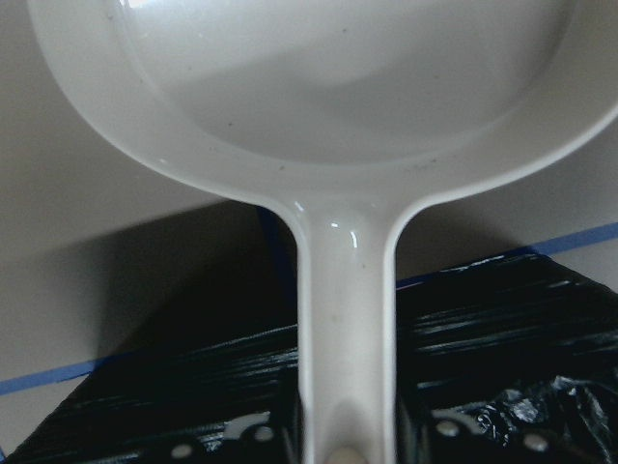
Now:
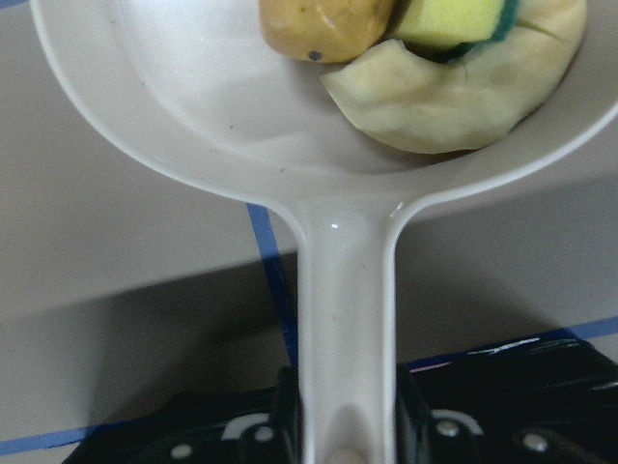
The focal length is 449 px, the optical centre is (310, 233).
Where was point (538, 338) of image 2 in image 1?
[503, 256]
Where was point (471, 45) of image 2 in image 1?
out of view
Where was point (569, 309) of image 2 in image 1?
[530, 228]
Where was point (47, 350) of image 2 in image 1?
[53, 288]
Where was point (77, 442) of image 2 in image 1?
[86, 374]
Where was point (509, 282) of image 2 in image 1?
[476, 205]
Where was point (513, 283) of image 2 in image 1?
[479, 206]
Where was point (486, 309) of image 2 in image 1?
[456, 231]
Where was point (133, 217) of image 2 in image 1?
[127, 158]
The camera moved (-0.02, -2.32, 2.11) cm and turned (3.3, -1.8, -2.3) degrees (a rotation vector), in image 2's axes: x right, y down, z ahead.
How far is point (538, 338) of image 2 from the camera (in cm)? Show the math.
In image 1: (503, 256)
Lens distortion: small
With the camera's turn undone = (503, 256) rotated by (-3.3, 1.8, 2.3) degrees = (519, 291)
Shift in y = 291 - 338 = -47 px
Pixels from centre = 291 - 233 = 58 px
Depth = (focal length * move down - pixels from centre * move ahead) / shift = (449 * (-2.32) - 58 * 2.11) / (-47) = (-1041.68 - 122.38) / (-47) = -1164.06 / (-47) = 24.8 cm
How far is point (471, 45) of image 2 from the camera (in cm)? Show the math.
In image 1: out of view, so can't triangulate
Estimated depth ~ 19.0 cm
